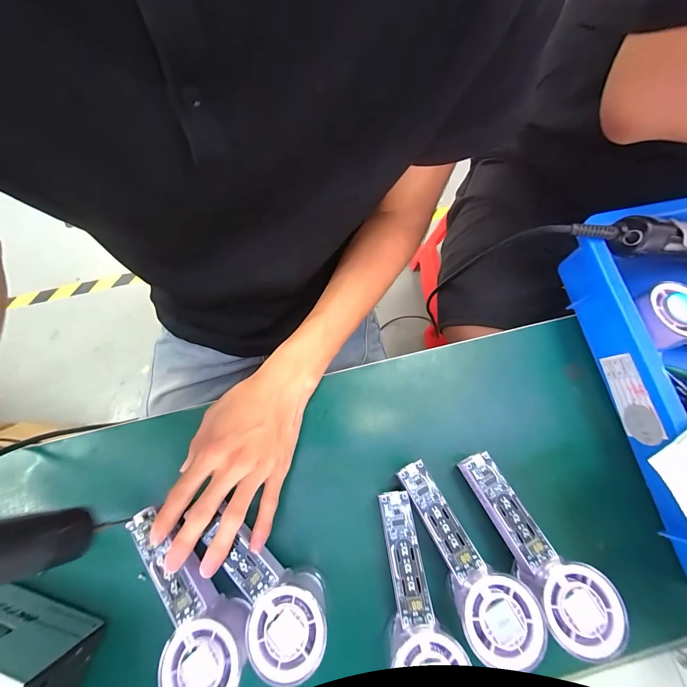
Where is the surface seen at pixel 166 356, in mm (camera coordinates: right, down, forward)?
(-282, 21, 509)

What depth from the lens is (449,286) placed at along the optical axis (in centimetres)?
47.6

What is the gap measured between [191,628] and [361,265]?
1.098 feet

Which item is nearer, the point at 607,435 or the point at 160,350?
the point at 607,435

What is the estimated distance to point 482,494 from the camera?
281 mm

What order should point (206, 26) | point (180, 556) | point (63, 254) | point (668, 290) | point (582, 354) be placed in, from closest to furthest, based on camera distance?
point (206, 26) → point (180, 556) → point (668, 290) → point (582, 354) → point (63, 254)

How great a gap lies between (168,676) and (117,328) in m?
1.327

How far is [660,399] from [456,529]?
0.201 m

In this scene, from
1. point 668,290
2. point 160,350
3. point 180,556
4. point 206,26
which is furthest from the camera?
point 160,350

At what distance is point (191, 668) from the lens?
0.733ft

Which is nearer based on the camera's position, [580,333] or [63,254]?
[580,333]

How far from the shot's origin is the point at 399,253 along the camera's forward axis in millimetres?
344

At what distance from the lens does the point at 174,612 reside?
0.248 metres

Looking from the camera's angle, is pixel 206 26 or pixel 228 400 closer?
pixel 206 26

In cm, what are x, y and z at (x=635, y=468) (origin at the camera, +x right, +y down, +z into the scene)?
(28.7, 12.2, 31.2)

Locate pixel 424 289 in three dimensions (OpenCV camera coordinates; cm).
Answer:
(26.8, -17.9, 104.8)

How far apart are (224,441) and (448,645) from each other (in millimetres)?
225

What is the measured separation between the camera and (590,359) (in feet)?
1.133

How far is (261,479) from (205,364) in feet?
0.911

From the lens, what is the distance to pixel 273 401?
11.33 inches

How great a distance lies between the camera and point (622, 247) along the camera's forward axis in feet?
0.976

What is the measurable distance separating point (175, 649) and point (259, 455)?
0.141 meters

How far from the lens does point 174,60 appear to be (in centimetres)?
14.8
